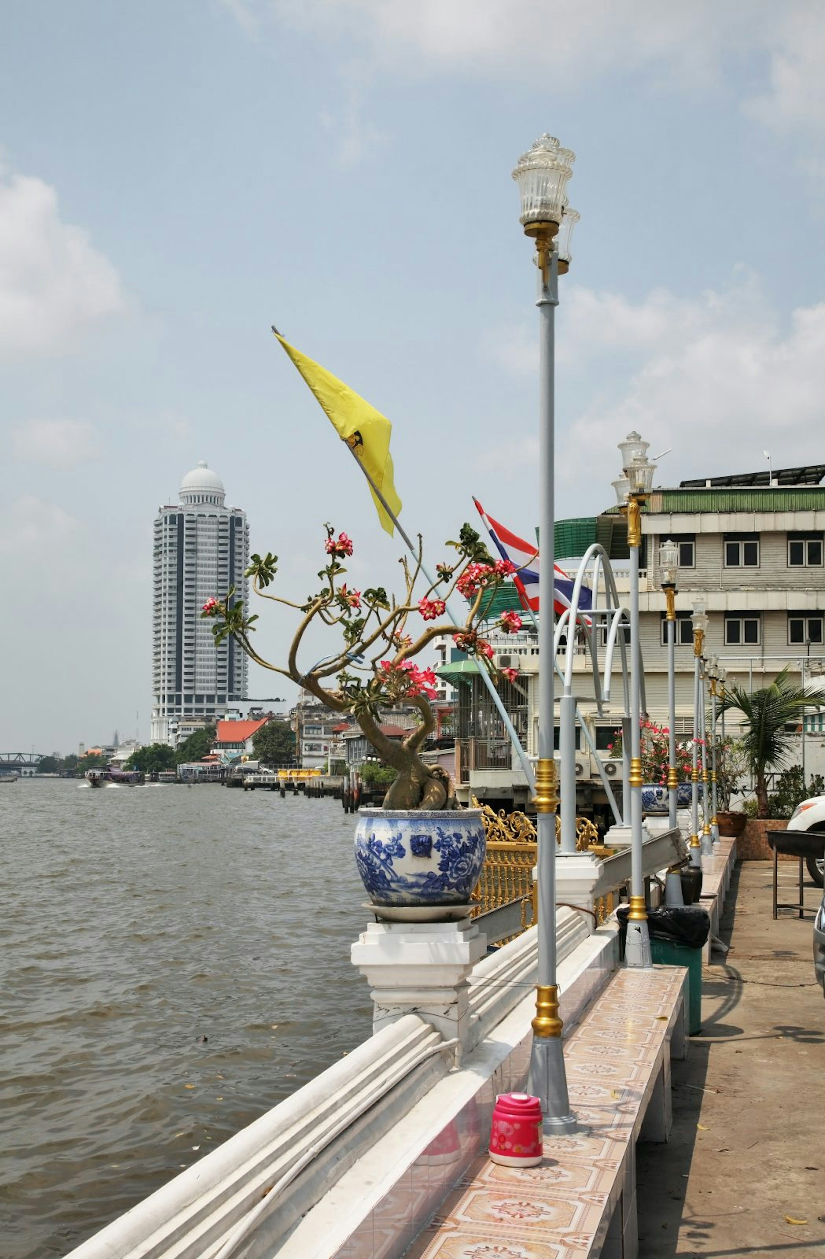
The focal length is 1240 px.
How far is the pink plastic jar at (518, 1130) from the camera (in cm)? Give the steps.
Endpoints: (516, 1092), (516, 1167)
Real span ≈ 28.6 cm
Span in pixels = 1167 − 1092 = 75 px
Distance = focal length × real span ÷ span in pixels = 1240 × 28.6 ÷ 75 = 472.9 cm
